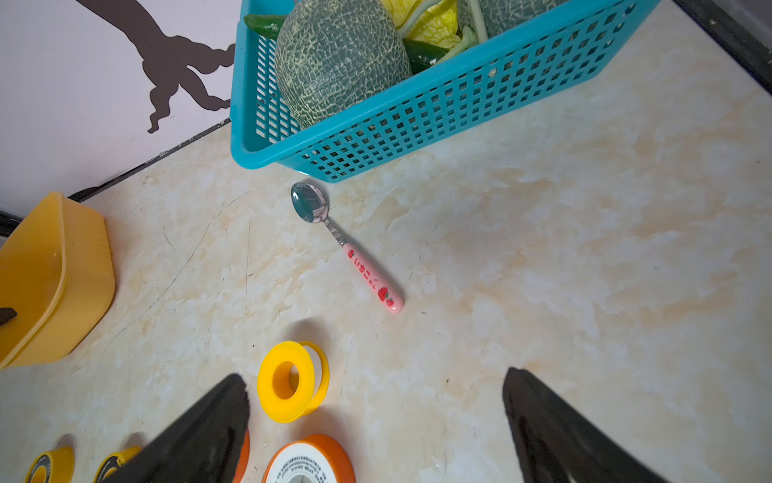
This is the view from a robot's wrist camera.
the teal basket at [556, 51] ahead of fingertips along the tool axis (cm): 16
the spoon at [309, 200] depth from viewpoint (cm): 29
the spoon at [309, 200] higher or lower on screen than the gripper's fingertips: higher
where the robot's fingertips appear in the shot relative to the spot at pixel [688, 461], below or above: above
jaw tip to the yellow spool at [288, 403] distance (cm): 17
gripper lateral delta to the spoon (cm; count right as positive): -8
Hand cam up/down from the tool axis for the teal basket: up
